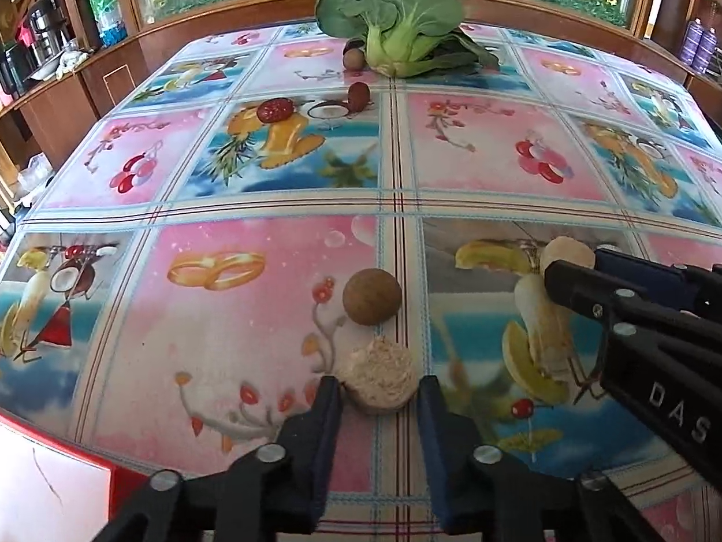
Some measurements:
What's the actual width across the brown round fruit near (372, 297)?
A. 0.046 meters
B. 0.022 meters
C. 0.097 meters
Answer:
B
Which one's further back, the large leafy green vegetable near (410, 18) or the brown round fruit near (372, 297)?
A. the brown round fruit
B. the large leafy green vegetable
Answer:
B
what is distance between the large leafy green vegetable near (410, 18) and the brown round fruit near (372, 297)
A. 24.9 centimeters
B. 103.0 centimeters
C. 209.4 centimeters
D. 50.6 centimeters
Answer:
A
